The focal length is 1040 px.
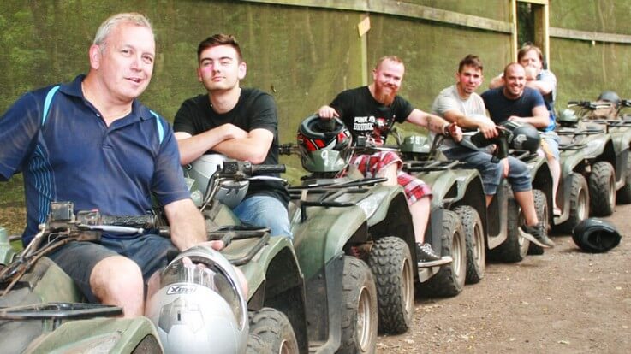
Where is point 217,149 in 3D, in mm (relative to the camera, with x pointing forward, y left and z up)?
(5301, 499, 142)

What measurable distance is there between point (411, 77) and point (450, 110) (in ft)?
11.7

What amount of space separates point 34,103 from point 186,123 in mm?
1761

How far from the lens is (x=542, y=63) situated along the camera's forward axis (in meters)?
12.1

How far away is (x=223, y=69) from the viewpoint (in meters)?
5.54

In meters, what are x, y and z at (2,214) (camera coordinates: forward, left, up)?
(6.90, 2.09, -0.25)

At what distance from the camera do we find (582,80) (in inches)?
735

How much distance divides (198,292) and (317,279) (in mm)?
2099

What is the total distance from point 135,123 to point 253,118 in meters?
1.45

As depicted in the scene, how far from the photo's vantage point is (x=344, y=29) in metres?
10.7

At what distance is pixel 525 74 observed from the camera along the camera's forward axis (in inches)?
395

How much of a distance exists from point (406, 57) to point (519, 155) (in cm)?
294

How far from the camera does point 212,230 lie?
14.6 feet

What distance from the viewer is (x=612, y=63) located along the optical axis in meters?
19.8

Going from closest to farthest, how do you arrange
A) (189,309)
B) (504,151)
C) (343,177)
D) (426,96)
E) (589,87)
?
1. (189,309)
2. (343,177)
3. (504,151)
4. (426,96)
5. (589,87)

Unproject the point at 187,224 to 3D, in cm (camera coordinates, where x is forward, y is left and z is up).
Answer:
(416, 52, -19)

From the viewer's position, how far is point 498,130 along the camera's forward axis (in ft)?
28.5

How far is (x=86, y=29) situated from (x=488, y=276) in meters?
3.83

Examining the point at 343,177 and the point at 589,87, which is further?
the point at 589,87

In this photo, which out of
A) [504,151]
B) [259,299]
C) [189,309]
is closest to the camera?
[189,309]

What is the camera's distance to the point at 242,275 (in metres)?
3.65

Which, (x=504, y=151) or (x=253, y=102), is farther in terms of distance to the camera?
(x=504, y=151)
